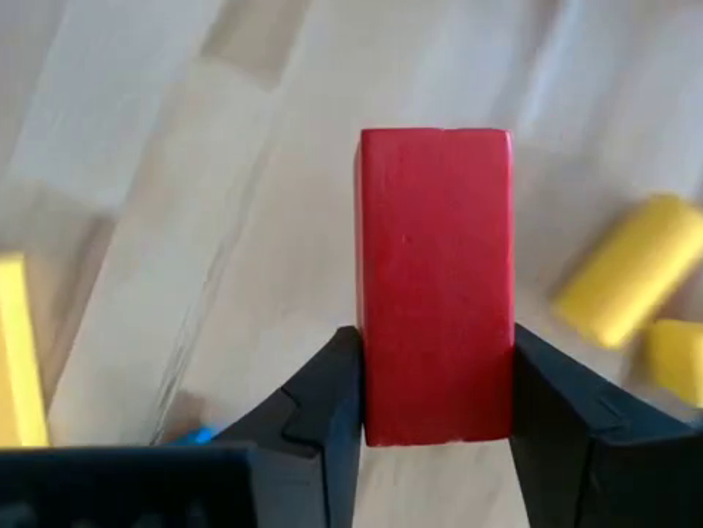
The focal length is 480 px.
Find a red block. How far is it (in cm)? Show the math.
Position in the image: (435, 225)
Edge pixels: (434, 129), (434, 443)
Size in the image = 443 - 129 = 314 px
True size ≈ 5.9 cm
Depth = focal length · true size / size in the image = 480 · 5.9 / 314 = 9.0 cm
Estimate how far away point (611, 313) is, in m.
0.182
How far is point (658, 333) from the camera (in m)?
0.202
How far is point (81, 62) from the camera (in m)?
0.180
